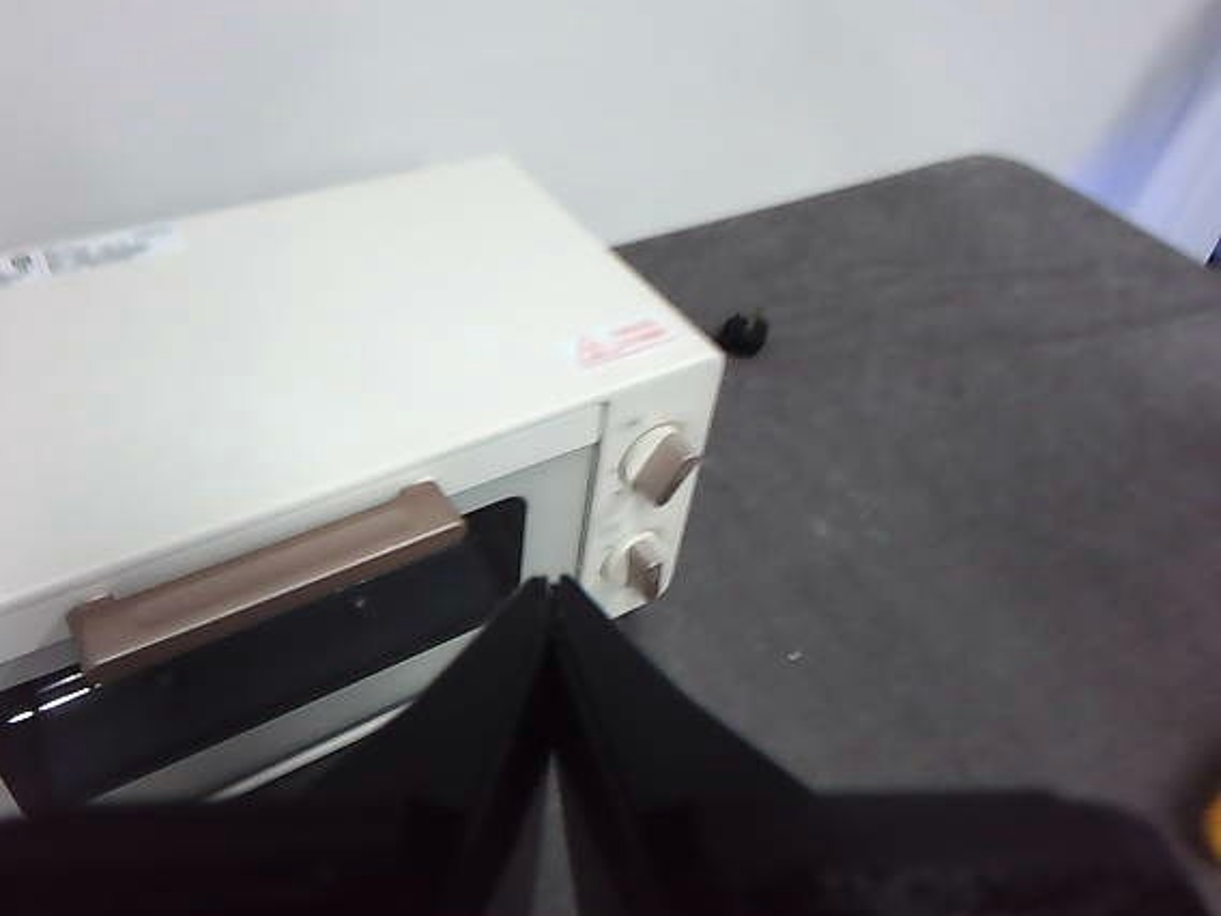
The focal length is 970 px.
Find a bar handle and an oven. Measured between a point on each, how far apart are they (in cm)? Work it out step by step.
Bar handle: pixel (265, 579), depth ~ 33.6 cm
Oven: pixel (267, 385), depth ~ 39.3 cm
Difference in the image plane ~ 7.0 cm
Depth difference = 39.3 - 33.6 = 5.7 cm
Straight-line distance = sqrt(difference in the image plane**2 + depth difference**2) = sqrt(7.0**2 + 5.7**2) = 9.0 cm
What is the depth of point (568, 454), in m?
0.419
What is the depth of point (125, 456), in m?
0.360
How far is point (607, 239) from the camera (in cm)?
86.6
